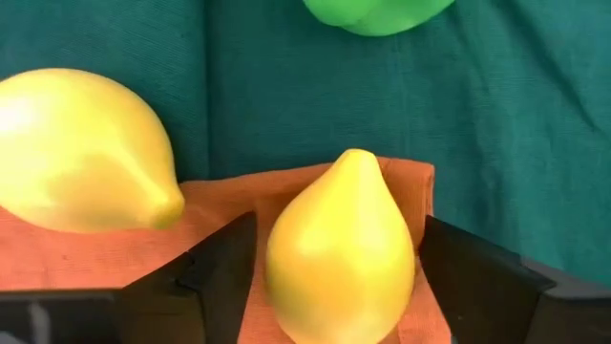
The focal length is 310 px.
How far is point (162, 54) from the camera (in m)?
0.10
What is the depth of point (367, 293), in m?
0.08
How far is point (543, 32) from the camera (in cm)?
10.1
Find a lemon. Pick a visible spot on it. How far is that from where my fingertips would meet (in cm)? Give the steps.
Where the fingertips would meet: pixel (332, 227), depth ≈ 10.9 cm
Lemon: pixel (341, 257), depth ≈ 7.6 cm
Forward = object depth − fingertip depth = 7.6 − 10.9 = -3.3 cm
Right of the fingertips ≈ -0.1 cm
Down from the fingertips ≈ 0.2 cm
Total distance = √(forward² + right² + down²) = √((-3.3)² + (-0.1)² + 0.2²) = 3.3 cm
